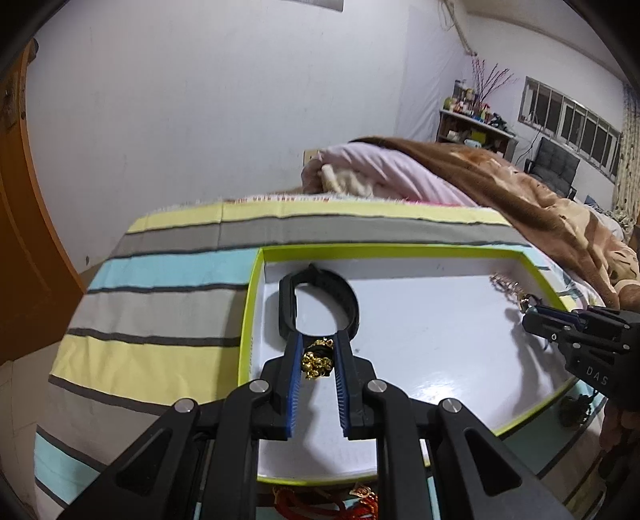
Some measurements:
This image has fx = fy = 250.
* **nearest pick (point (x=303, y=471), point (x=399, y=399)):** Point (x=399, y=399).
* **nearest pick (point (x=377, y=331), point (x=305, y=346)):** Point (x=305, y=346).
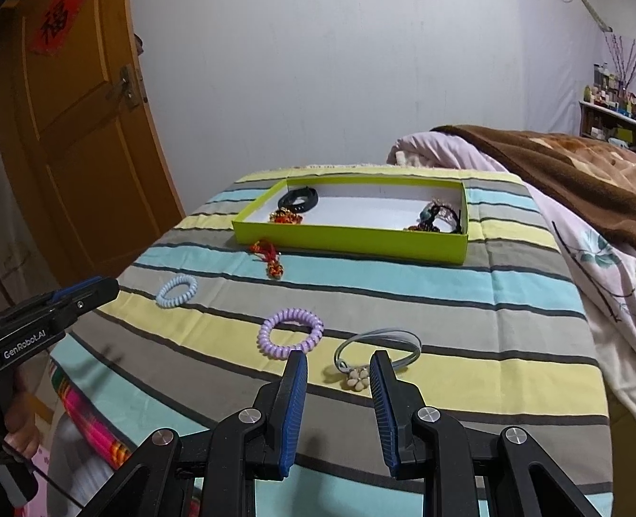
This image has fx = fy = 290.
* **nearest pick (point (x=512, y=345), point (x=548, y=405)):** Point (x=548, y=405).
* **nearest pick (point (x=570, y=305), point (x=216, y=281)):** Point (x=570, y=305).
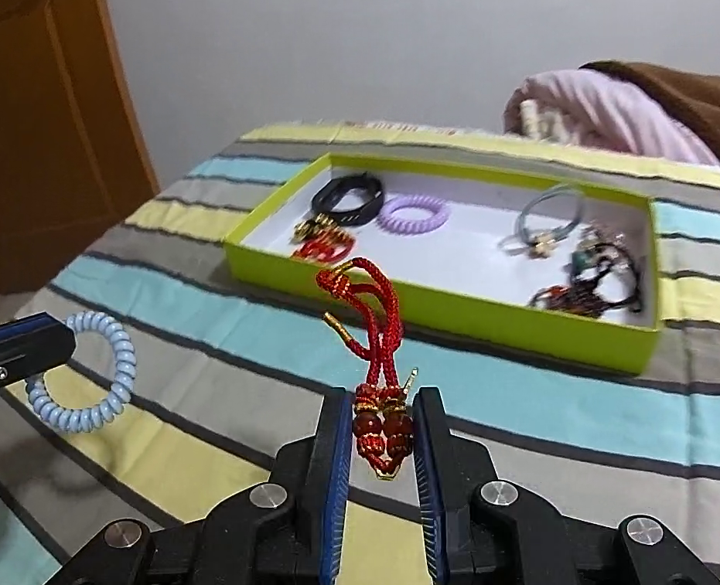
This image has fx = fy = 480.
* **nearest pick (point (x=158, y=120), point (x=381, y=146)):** Point (x=381, y=146).
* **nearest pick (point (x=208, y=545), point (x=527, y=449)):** Point (x=208, y=545).
